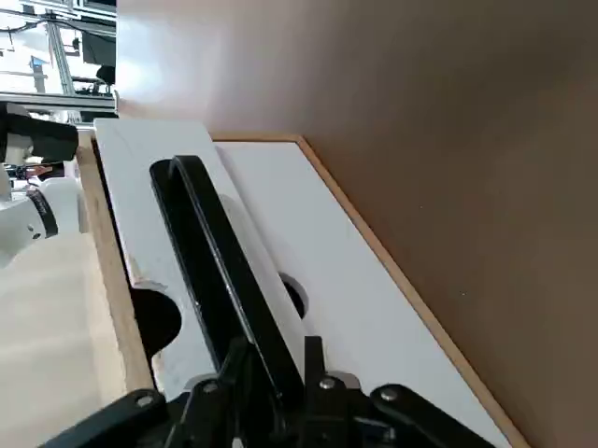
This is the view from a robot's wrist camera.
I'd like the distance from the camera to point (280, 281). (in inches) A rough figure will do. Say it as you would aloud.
Eight inches.
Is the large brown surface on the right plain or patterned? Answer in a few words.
Plain, with a soft sheen
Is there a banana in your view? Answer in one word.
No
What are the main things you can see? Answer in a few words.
White panels, black bar handle, wooden edging, brown surface, black gripper
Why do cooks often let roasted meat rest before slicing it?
Resting helps the meat hold on to its juices when it is cut.
